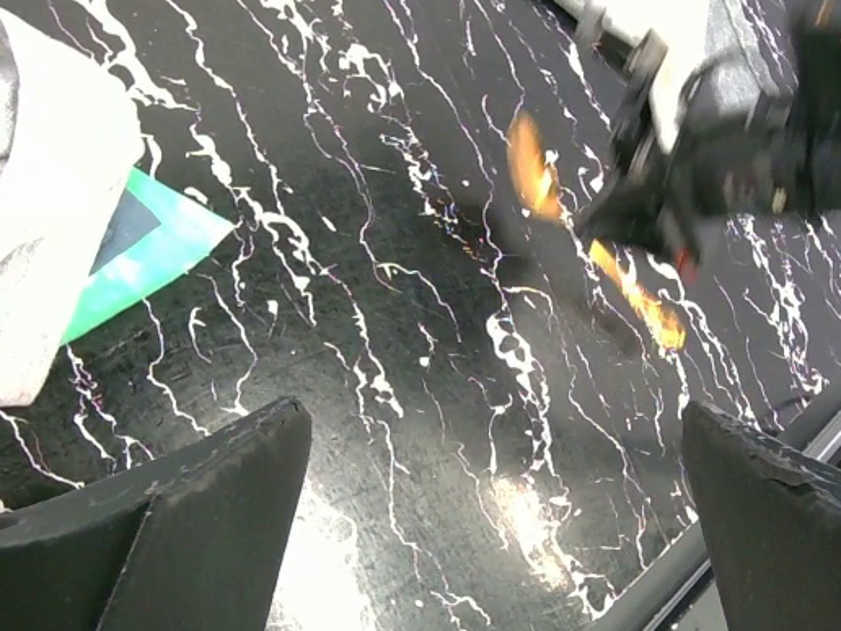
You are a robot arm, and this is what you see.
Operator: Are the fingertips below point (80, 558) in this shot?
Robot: no
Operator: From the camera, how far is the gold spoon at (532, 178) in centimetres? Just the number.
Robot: 42.8
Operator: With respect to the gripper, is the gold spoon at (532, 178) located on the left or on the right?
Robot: right
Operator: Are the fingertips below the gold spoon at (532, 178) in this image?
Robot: yes
